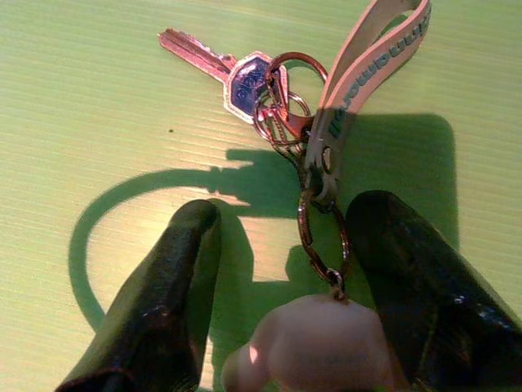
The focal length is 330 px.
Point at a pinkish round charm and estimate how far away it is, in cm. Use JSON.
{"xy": [310, 344], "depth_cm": 8.1}
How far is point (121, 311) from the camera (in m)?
0.060
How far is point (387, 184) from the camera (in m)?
0.105
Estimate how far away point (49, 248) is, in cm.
11.1
